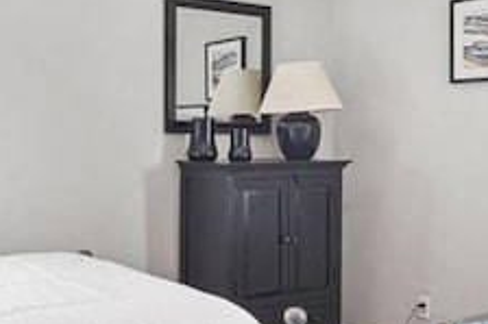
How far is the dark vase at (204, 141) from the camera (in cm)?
421.5
